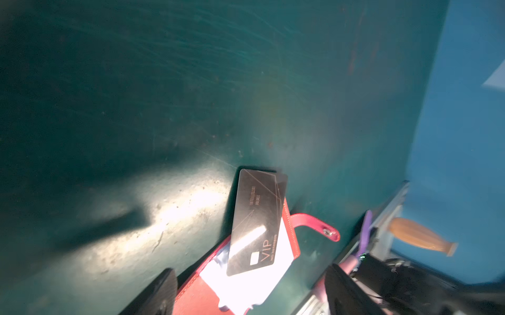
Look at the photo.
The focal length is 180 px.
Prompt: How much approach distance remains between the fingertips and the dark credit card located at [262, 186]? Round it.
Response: 0.07m

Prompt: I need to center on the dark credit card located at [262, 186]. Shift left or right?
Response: right

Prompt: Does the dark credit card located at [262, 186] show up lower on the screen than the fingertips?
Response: no

